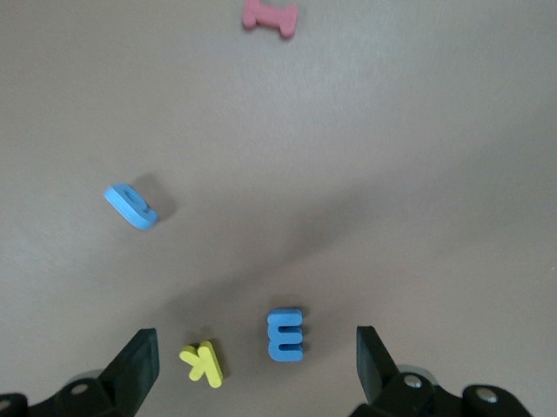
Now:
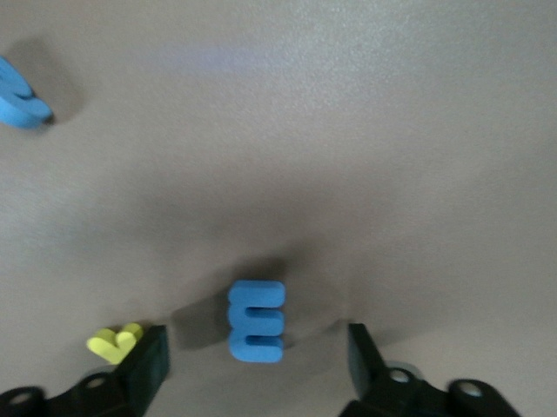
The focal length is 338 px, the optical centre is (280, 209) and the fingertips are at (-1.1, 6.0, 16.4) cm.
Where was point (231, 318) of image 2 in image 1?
[269, 334]
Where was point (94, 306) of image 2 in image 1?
[182, 331]
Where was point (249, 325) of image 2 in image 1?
[280, 337]
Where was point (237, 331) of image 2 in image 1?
[273, 342]
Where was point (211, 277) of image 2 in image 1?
[256, 309]
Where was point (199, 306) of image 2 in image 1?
[249, 327]
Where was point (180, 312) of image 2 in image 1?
[236, 331]
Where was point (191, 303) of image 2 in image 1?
[243, 326]
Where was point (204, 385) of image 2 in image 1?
[253, 379]
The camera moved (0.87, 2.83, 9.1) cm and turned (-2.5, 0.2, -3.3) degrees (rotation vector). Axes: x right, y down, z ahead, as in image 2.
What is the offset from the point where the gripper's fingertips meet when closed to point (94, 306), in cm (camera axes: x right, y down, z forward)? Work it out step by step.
In image 1: (182, 331)
Lens distortion: small
Without the rotation = (182, 331) rotated by (2.5, -0.2, 3.3) degrees = (176, 309)
Disparity in x = 176 - 94 = 82 px
Pixels from centre = 176 - 280 = -104 px
Depth = (focal length * move right - pixels from centre * move ahead) / disparity = (338 * 0.87 - (-104) * 9.1) / 82 = (294.06 - (-946.4)) / 82 = 1240.46 / 82 = 15.1 cm
Right of the camera = (x - centre x) * depth / focal length = (94 - 280) * 15.1 / 338 = -8.3 cm
Down from the camera = (y - centre y) * depth / focal length = (306 - 209) * 15.1 / 338 = 4.3 cm
Offset = (right, down, depth) - fingertips = (-8.3, 4.3, 15.1) - (-1.1, 6.0, 16.4) = (-7.2, -1.7, -1.3) cm
Between the fingers? no
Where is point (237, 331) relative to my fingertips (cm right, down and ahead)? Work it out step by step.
In image 1: (273, 342)
Lens distortion: small
Without the rotation = (273, 342) rotated by (2.5, -0.2, 3.3) degrees = (265, 325)
Disparity in x = 265 - 237 = 28 px
Pixels from centre = 265 - 280 = -15 px
Depth = (focal length * move right - pixels from centre * move ahead) / disparity = (338 * 0.87 - (-15) * 9.1) / 28 = (294.06 - (-136.5)) / 28 = 430.56 / 28 = 15.4 cm
Right of the camera = (x - centre x) * depth / focal length = (237 - 280) * 15.4 / 338 = -2.0 cm
Down from the camera = (y - centre y) * depth / focal length = (331 - 209) * 15.4 / 338 = 5.6 cm
Offset = (right, down, depth) - fingertips = (-2.0, 5.6, 15.4) - (-1.1, 6.0, 16.4) = (-0.9, -0.4, -1.0) cm
Between the fingers? yes
